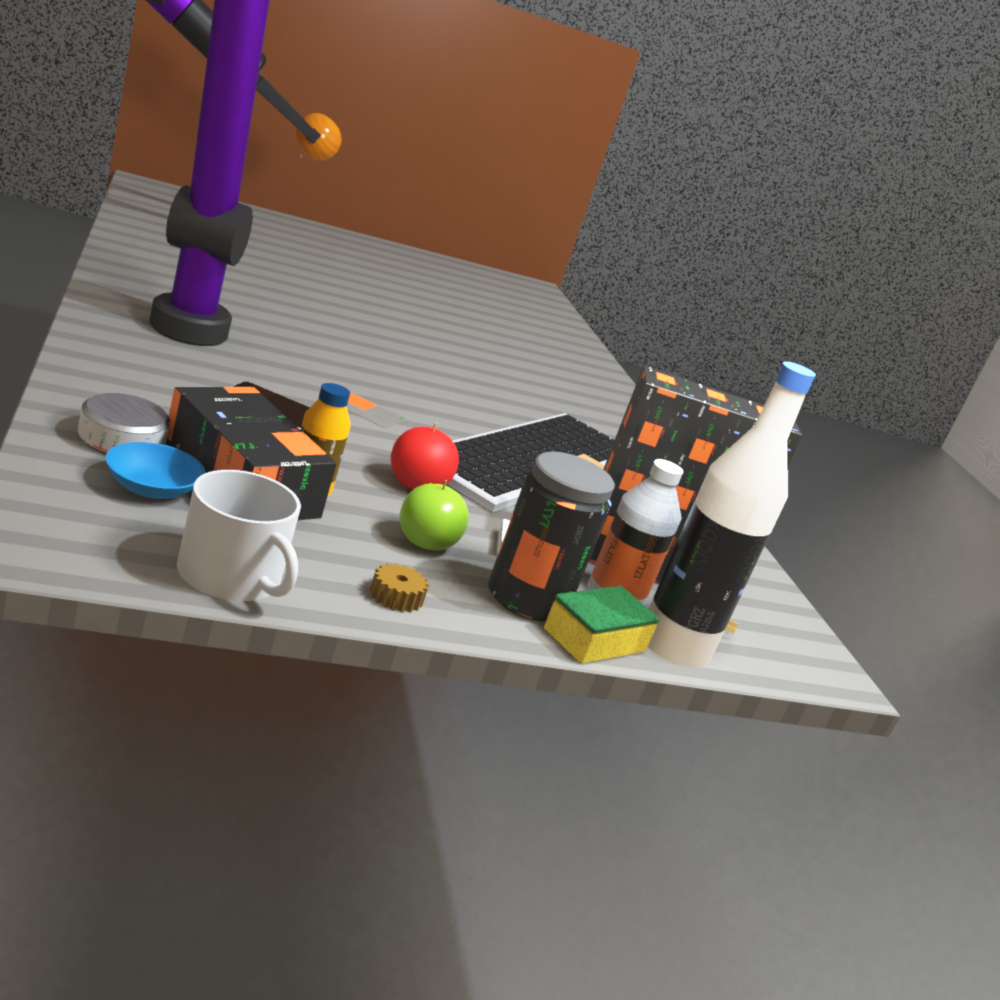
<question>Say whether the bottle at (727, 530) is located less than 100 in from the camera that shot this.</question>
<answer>Yep.</answer>
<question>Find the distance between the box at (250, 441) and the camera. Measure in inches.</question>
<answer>~42.2 in.</answer>
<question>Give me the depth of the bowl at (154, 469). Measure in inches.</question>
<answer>~42.8 in.</answer>
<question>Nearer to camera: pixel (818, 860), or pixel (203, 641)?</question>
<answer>Pixel (203, 641).</answer>
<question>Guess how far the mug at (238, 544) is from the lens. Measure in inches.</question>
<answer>~36.1 in.</answer>
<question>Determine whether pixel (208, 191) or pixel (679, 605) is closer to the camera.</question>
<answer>Pixel (679, 605).</answer>
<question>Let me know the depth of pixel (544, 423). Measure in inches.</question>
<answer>~59.6 in.</answer>
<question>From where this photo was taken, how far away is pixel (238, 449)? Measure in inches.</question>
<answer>~41.3 in.</answer>
